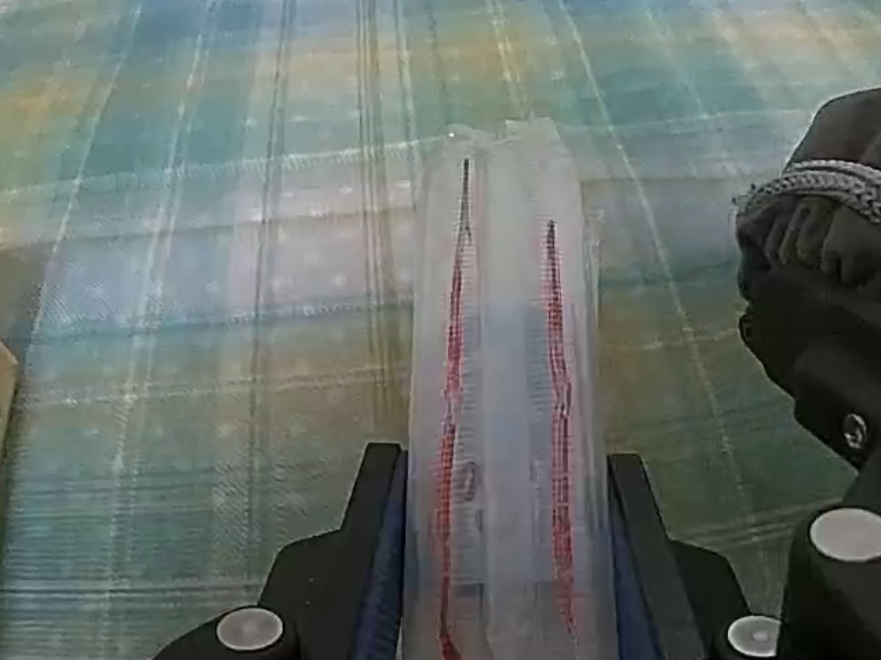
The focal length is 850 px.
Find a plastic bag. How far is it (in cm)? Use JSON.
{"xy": [506, 390], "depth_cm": 11.1}
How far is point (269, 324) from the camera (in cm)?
20.0
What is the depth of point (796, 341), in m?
0.118
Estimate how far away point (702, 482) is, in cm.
17.1
